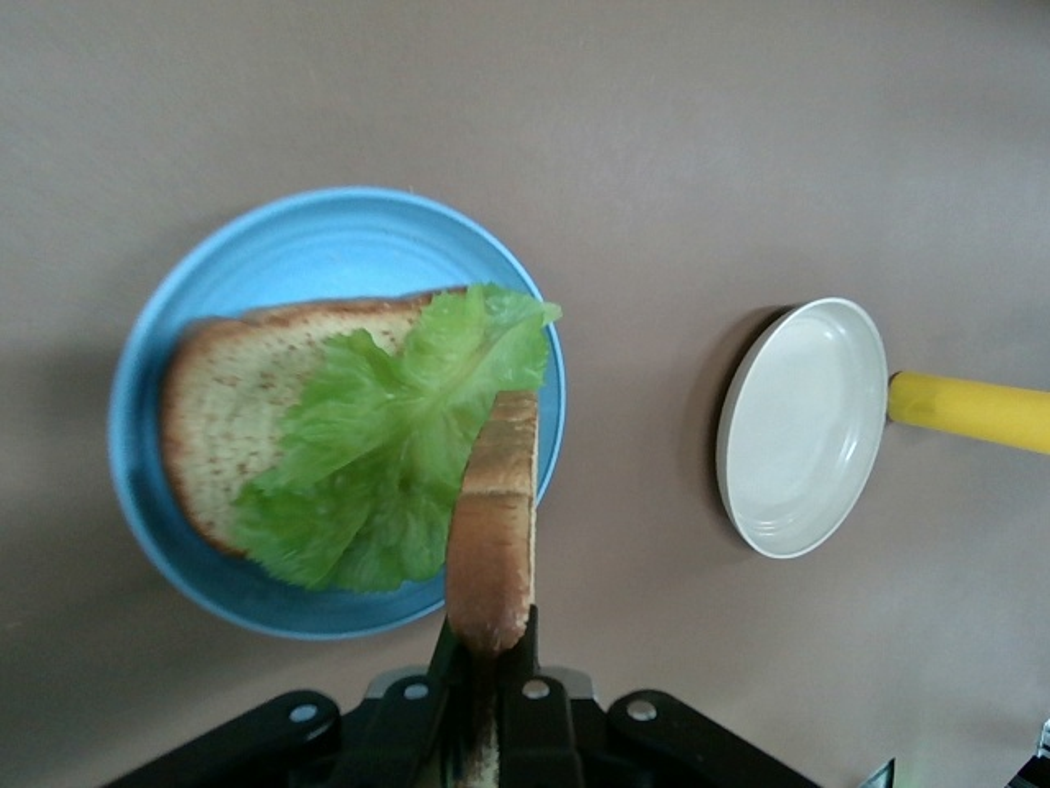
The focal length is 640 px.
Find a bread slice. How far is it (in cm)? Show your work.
Pixel: (489, 575)
Edge pixels: (452, 523), (534, 526)
Size in the image = √((534 - 452)² + (526 - 523)²) = 82 px
True size ≈ 1.9 cm
Depth = focal length × true size / size in the image = 640 × 1.9 / 82 = 14.8 cm
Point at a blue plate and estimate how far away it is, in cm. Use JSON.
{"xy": [333, 242], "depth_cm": 26.9}
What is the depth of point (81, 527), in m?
0.246
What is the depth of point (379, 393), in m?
0.268
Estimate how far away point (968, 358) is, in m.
0.661
